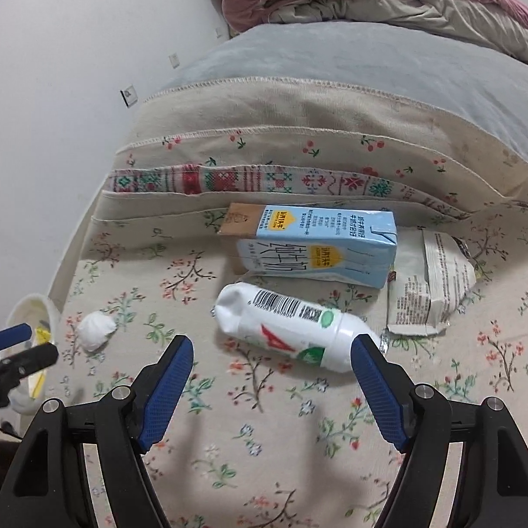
The z-distance from the camera to the light blue milk carton is 166 mm.
The object referred to as the light blue milk carton is roughly 104 mm long.
The estimated width of the light blue milk carton is 53 mm.
Comparing the crumpled white tissue ball and the crushed white plastic bottle, the more distant object is the crumpled white tissue ball.
